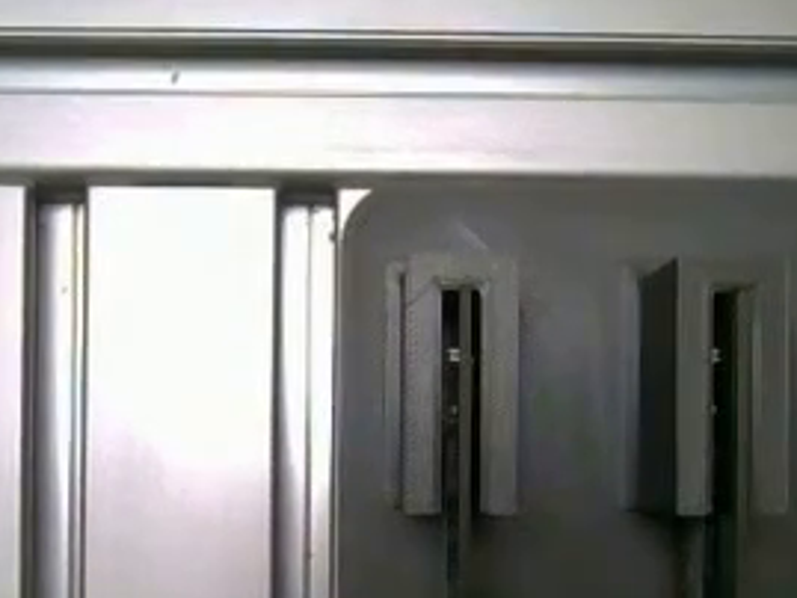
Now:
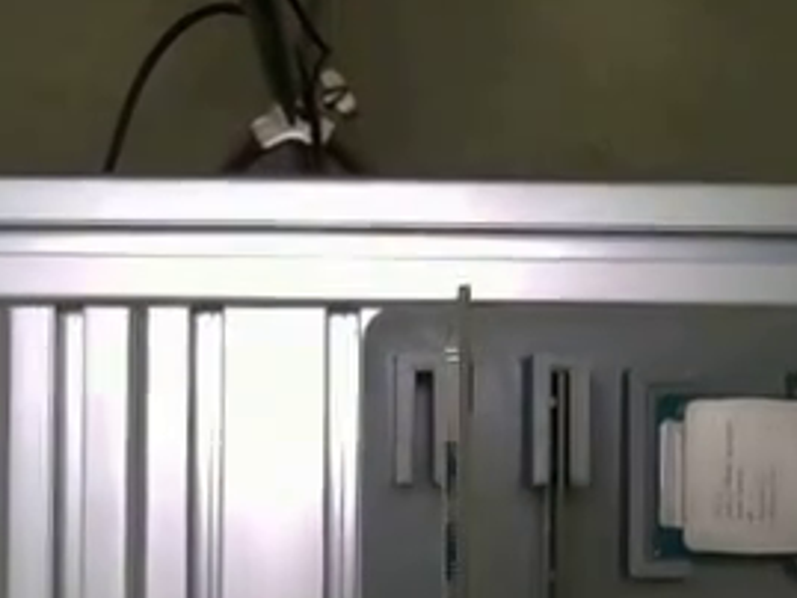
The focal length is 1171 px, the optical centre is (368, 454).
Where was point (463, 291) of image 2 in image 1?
[529, 158]
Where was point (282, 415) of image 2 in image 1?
[198, 383]
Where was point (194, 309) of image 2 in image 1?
[35, 189]
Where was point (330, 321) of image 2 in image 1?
[284, 209]
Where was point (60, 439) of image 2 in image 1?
out of view
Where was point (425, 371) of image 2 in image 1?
[459, 295]
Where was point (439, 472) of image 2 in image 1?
[493, 490]
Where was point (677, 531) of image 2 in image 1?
out of view
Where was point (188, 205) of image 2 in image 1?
out of view
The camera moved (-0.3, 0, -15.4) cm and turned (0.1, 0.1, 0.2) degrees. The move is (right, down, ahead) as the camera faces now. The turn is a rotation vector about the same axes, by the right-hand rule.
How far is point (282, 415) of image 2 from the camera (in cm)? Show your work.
Same point in image 1: (198, 383)
Lens distortion: small
Corrected for the turn = (198, 383) rotated by (-0.1, -0.1, -0.2) degrees = (196, 386)
Disparity in x = 196 − 282 = -86 px
Pixels from centre = 196 − 368 = -172 px
Depth = (focal length × move right − pixels from centre × move ahead) / disparity = (1171 × (-0.3) − (-172) × (-15.4)) / (-86) = (-351.3 − 2648.8) / (-86) = -3000.1 / (-86) = 34.9 cm
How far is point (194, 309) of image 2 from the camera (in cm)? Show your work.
Same point in image 1: (35, 189)
Lens distortion: small
Corrected for the turn = (35, 189) rotated by (-0.1, -0.1, -0.2) degrees = (32, 192)
Disparity in x = 32 − 194 = -162 px
Pixels from centre = 32 − 368 = -336 px
Depth = (focal length × move right − pixels from centre × move ahead) / disparity = (1171 × (-0.3) − (-336) × (-15.4)) / (-162) = (-351.3 − 5174.4) / (-162) = -5525.7 / (-162) = 34.1 cm
